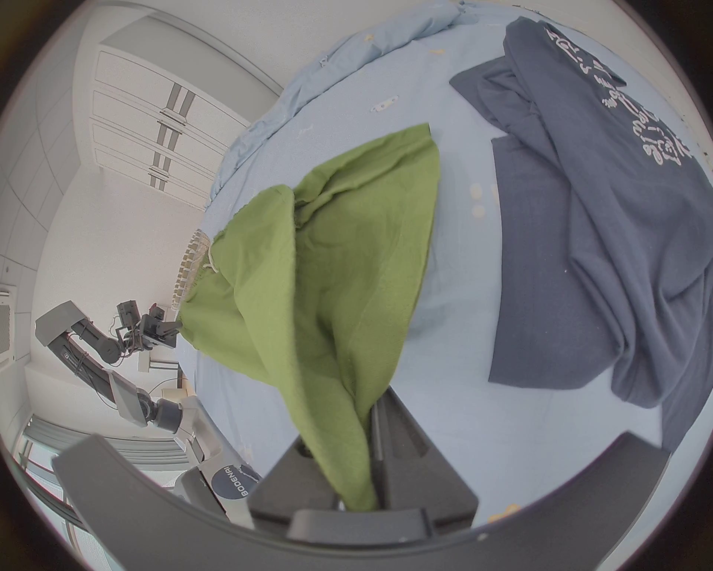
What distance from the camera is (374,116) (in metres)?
0.23

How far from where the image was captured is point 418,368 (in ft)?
0.41

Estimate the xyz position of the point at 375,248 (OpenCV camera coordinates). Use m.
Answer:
(0.016, -0.029, 0.151)

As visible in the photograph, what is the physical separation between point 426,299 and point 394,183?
0.10 meters

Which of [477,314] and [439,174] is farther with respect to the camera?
[439,174]

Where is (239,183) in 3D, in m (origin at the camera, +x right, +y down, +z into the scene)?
(-0.431, -0.380, 0.595)

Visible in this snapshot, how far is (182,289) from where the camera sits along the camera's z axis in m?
0.42

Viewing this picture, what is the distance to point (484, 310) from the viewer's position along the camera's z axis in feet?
0.36

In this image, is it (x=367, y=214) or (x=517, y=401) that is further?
(x=367, y=214)

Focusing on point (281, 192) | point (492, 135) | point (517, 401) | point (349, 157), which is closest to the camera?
point (517, 401)

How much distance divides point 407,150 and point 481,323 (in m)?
0.16

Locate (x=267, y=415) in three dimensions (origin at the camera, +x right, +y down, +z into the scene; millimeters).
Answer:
(-113, 164, 203)

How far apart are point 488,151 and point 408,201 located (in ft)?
0.31

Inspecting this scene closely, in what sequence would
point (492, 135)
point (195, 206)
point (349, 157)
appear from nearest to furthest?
point (492, 135) < point (349, 157) < point (195, 206)

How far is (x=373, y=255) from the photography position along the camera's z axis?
5.92 inches

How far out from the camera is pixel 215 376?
1.055ft

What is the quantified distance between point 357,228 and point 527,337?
0.500 ft

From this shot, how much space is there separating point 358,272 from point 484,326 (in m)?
0.10

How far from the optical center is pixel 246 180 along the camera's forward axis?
540 millimetres

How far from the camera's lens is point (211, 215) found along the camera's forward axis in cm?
81.8

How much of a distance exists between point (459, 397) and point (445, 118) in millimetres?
268

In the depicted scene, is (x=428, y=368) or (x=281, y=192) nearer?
(x=428, y=368)

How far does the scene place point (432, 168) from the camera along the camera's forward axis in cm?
14.2
